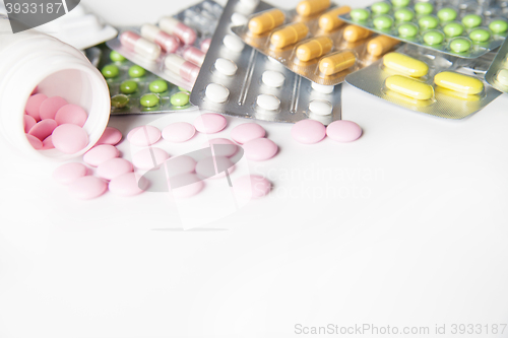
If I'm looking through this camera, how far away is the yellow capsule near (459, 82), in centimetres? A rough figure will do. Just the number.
25
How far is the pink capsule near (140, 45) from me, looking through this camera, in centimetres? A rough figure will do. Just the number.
27
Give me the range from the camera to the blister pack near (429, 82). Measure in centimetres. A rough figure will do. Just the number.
26
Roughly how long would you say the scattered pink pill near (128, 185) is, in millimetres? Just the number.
12
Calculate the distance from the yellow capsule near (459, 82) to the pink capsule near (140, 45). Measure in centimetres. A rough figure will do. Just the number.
12
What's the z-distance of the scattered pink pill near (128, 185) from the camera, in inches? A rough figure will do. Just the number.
9
